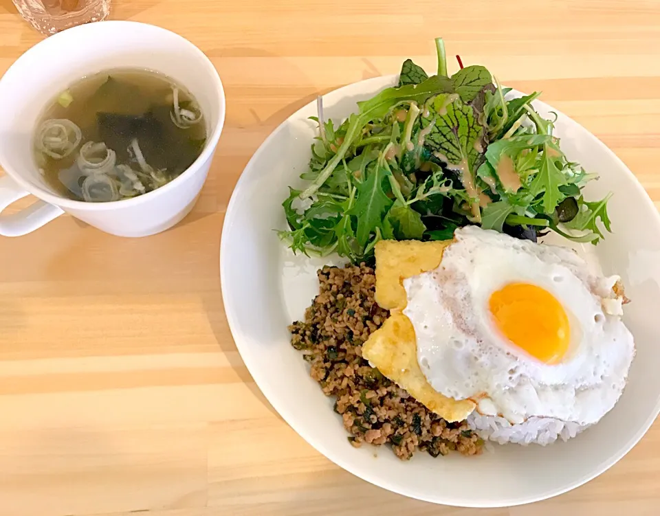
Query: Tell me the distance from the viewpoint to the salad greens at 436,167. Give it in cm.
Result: 45.1
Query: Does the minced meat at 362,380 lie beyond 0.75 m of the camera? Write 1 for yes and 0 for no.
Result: 0
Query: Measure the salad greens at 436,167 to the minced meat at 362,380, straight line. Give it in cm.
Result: 11.9
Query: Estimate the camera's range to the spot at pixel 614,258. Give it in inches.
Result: 18.6
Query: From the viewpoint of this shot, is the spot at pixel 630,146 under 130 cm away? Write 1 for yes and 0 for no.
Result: 1
